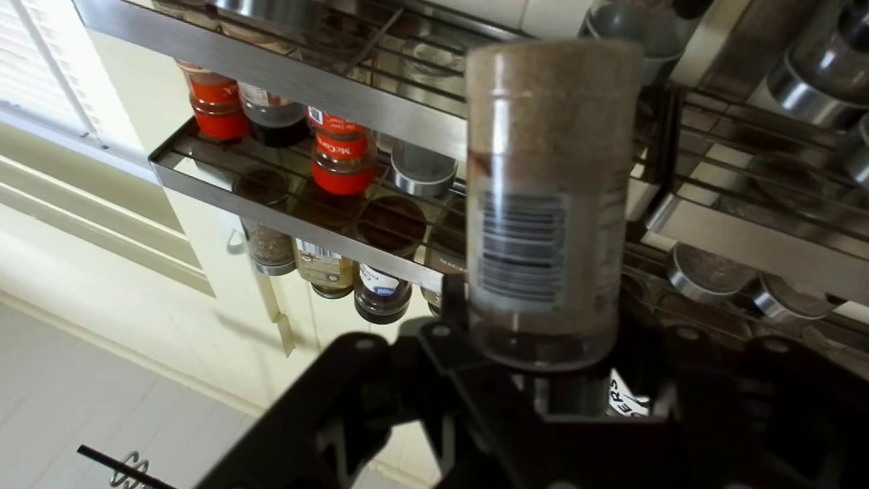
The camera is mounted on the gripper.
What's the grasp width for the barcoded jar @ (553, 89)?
3.9 centimetres
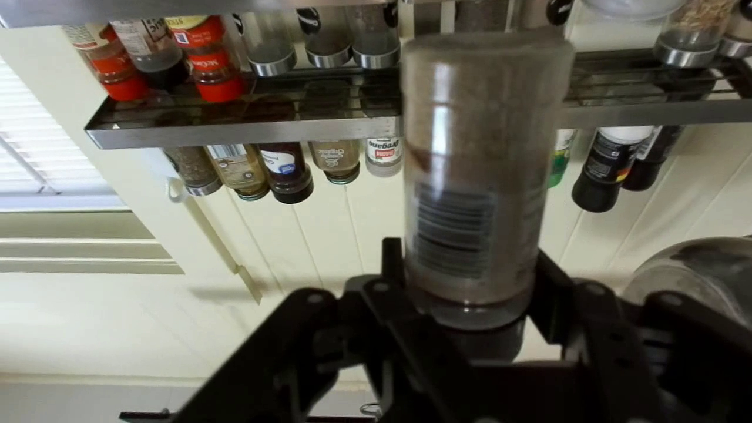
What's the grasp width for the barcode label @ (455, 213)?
2.2 centimetres
